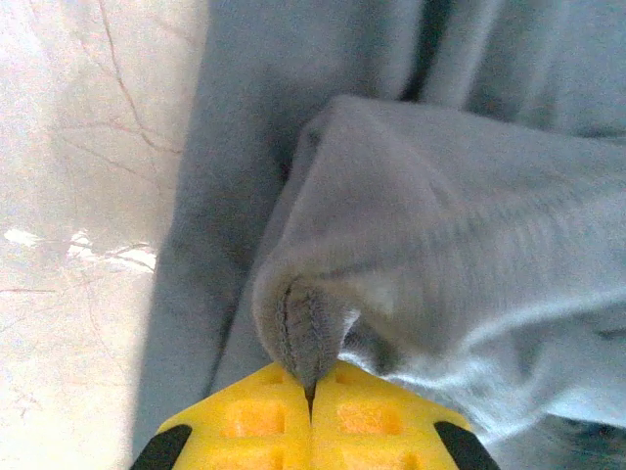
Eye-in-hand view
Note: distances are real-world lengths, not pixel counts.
Length of the straight line joining the spot at column 46, row 387 and the spot at column 72, row 97?
8.6 cm

Give the depth of the spot at column 46, row 387 relative to the camera.
11.5 cm

How far does the camera sit from the spot at column 72, row 97?
8.5 cm

What depth would a depth sensor at the camera report for the spot at column 95, row 152?
9.1 cm

